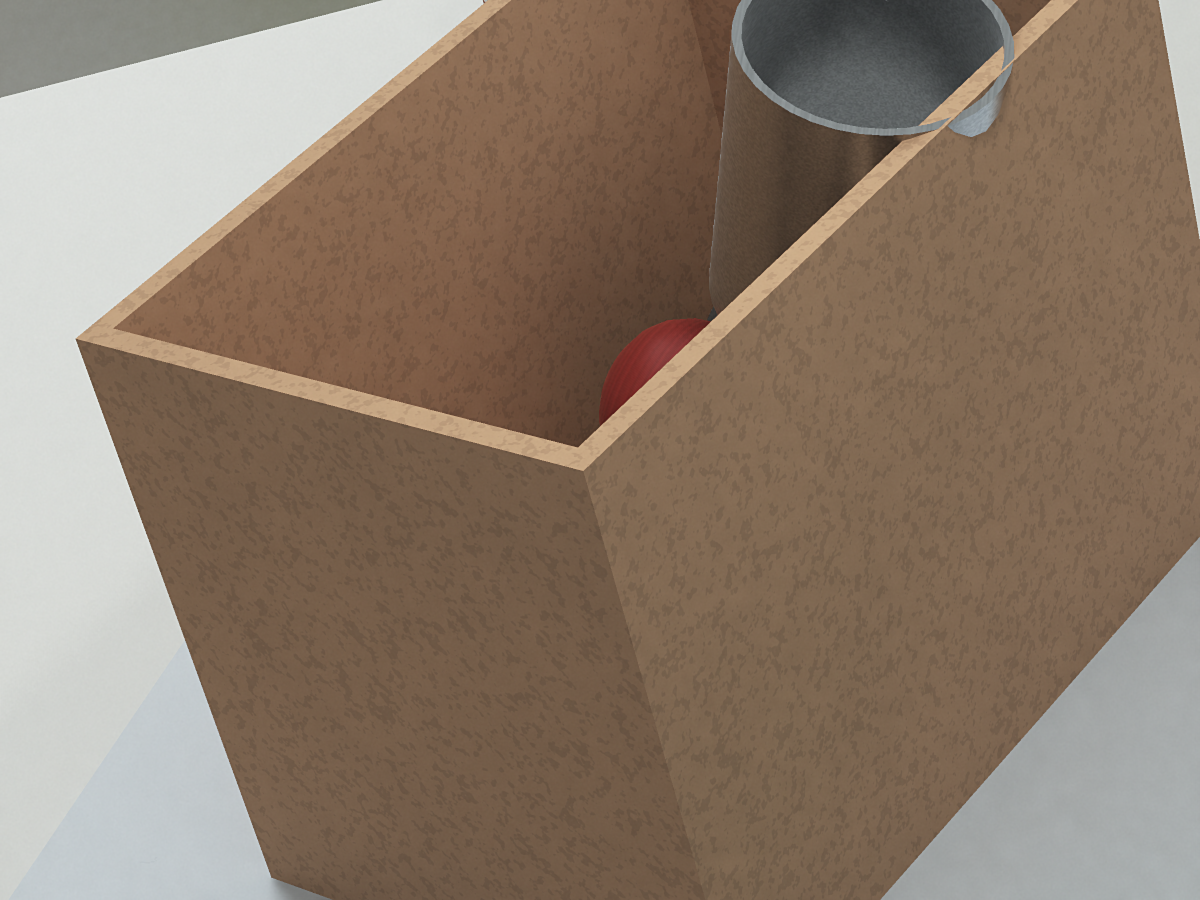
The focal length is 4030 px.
<question>Estimate the distance between the camera and point (x=567, y=692). Report lengths in metres. Roughly is fine.</question>
<answer>Roughly 1.2 m from the viewpoint.</answer>
<question>What's the depth of point (x=413, y=51) in this frame in metres? Roughly is fine.</question>
<answer>Estimated at 1.8 m.</answer>
<question>If you measured straight from point (x=413, y=51) to point (x=785, y=631) with a ruler, what would you get in metres? Roughly is fine.</question>
<answer>0.7 m</answer>
<question>Would you say point (x=311, y=377) sits under 0.53 m away from the camera? Yes or no?</question>
<answer>No.</answer>
<question>does point (x=171, y=236) exceed 1 m in distance from the camera
Yes or no?</question>
<answer>Yes.</answer>
<question>I'd like to know the distance between point (x=171, y=236) and point (x=185, y=337). Report lengths in metres. Roughly is fine.</question>
<answer>Close to 0.5 m.</answer>
